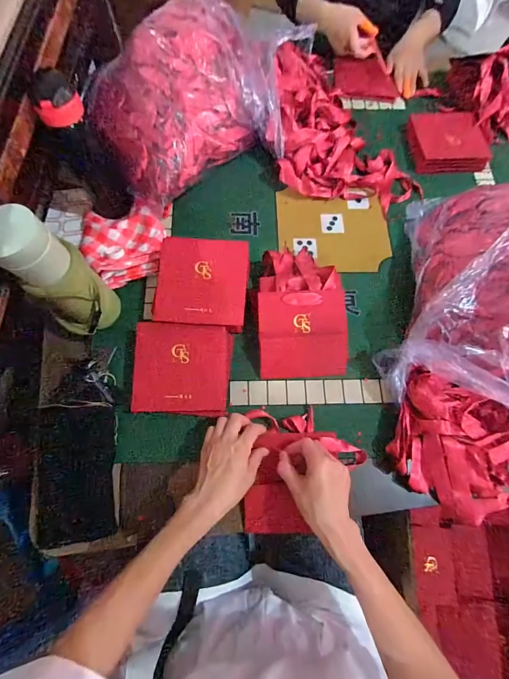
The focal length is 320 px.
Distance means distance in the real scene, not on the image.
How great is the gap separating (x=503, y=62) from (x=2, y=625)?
1336mm

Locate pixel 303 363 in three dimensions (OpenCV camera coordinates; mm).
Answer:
(79, 41, 529)

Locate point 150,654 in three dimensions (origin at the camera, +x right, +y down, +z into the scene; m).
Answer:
(-0.144, 0.438, 0.435)

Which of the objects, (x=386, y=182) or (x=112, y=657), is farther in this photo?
(x=386, y=182)

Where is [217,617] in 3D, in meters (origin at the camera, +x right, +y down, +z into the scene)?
(-0.051, 0.382, 0.430)

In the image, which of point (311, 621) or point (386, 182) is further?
point (386, 182)

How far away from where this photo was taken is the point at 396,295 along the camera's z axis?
0.56 m

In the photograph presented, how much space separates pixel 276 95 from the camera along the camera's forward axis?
61.2cm

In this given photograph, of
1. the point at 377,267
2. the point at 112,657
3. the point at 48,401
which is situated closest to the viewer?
the point at 112,657

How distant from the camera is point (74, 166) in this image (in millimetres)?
593

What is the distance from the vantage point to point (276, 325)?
0.52 metres

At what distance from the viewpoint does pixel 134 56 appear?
541 millimetres

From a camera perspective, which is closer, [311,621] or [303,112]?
[311,621]

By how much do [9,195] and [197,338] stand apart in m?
0.30

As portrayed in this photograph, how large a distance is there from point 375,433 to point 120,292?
1.586 feet

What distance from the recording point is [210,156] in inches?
23.98

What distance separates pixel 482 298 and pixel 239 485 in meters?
0.43

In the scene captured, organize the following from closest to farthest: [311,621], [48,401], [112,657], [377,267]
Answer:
1. [112,657]
2. [311,621]
3. [48,401]
4. [377,267]

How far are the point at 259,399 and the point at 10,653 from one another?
0.53 metres

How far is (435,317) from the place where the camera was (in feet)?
1.56

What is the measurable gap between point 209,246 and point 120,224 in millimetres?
184

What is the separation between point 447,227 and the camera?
0.55 meters

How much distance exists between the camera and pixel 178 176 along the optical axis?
546 mm
